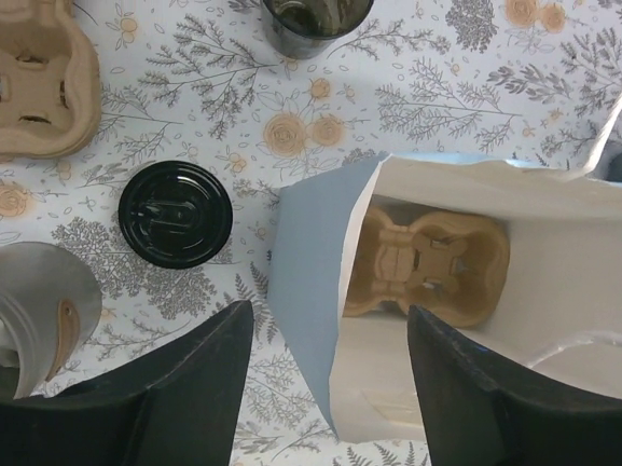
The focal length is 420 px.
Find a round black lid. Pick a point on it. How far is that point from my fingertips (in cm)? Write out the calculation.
Where the fingertips would meet: pixel (328, 314), depth ≈ 14.9 cm
Round black lid: pixel (176, 209), depth ≈ 36.0 cm
Ahead = object depth - fingertip depth = 36.0 - 14.9 = 21.1 cm
Right of the fingertips ≈ -13.2 cm
Down from the fingertips ≈ -6.3 cm
Straight-line distance = √(ahead² + right² + down²) = √(21.1² + (-13.2)² + (-6.3)²) = 25.7 cm
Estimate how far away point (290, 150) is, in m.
0.401
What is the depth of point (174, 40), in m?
0.364
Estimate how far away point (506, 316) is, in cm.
39.3
